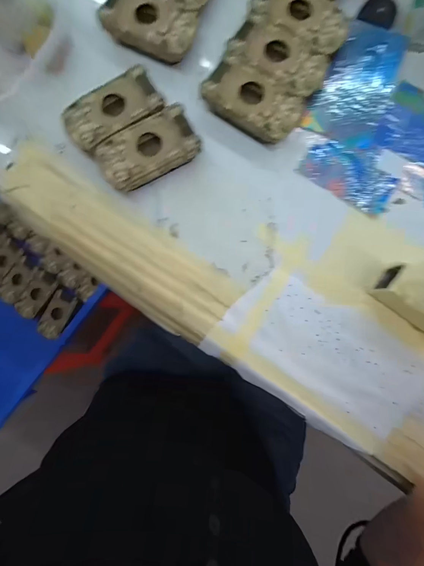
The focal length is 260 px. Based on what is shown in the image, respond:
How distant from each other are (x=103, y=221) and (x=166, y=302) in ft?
0.34

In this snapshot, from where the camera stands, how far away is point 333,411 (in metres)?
0.24

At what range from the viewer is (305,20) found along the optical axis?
254 mm

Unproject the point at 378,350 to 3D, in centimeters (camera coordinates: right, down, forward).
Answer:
(15.7, 6.3, 24.4)

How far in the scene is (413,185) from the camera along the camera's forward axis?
0.26 metres

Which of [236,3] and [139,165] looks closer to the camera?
[139,165]

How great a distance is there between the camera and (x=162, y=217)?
0.851 ft

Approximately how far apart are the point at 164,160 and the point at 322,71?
17.7 centimetres

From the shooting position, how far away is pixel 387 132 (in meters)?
0.27

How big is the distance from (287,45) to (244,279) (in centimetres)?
22.9

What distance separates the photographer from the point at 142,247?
0.25 metres

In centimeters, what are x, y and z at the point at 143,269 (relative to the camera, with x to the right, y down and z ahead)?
(-6.6, -1.3, 24.9)

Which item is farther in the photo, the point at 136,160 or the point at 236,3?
the point at 236,3

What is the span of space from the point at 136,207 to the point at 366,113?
0.832 ft

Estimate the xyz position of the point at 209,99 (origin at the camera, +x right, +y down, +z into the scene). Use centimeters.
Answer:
(-0.2, -17.8, 25.2)

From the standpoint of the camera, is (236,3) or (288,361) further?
(236,3)

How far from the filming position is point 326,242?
0.25 meters

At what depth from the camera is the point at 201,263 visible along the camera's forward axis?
251mm

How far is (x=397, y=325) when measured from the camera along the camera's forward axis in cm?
24.6

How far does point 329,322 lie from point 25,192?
0.33 meters

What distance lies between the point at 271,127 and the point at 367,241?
14.4cm
